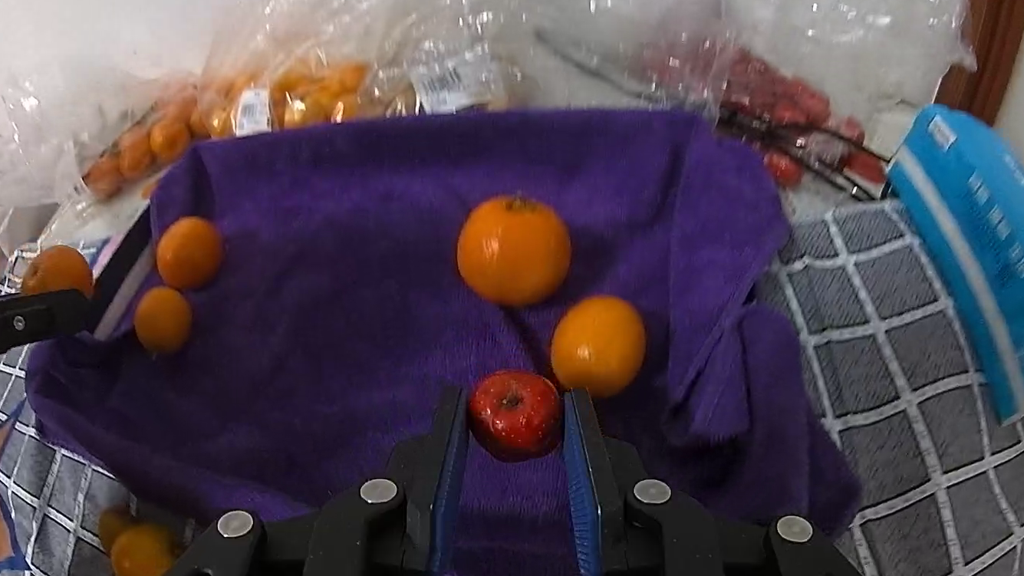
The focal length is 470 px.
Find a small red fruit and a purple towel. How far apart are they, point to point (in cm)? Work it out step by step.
Small red fruit: pixel (512, 409), depth ≈ 10.7 cm
Purple towel: pixel (337, 315), depth ≈ 19.7 cm
Offset in the image plane ≈ 7.8 cm
Depth offset = 19.7 - 10.7 = 9.0 cm
Distance = √(offset in the image plane² + depth offset²) = √(7.8² + 9.0²) = 11.9 cm
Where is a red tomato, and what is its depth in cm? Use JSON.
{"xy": [785, 169], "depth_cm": 22.4}
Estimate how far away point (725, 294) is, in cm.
15.6
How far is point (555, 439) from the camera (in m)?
0.108
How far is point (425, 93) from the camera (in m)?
0.262
